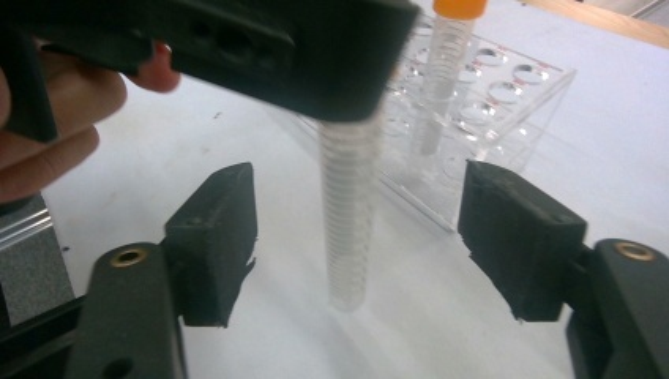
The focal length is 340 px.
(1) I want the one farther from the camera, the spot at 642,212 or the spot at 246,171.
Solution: spot at 642,212
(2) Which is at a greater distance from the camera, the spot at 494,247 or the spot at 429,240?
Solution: spot at 429,240
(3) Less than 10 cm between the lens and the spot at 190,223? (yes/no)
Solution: yes
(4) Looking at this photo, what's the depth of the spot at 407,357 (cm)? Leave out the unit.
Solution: 16.0
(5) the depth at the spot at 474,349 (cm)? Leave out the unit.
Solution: 16.1
